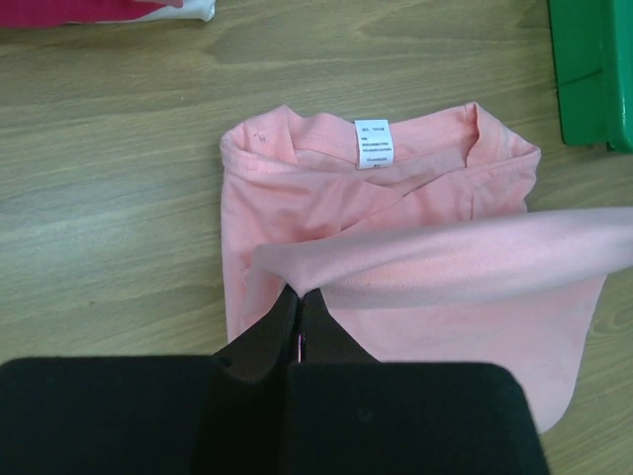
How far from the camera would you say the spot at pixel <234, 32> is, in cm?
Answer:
24.5 cm
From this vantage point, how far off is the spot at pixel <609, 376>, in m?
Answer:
0.355 m
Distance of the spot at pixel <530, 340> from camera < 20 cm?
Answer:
Nope
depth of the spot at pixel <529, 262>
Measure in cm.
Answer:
17.2 cm
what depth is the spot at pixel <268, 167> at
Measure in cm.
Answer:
23.6 cm
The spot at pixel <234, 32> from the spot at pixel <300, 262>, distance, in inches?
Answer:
7.2 in
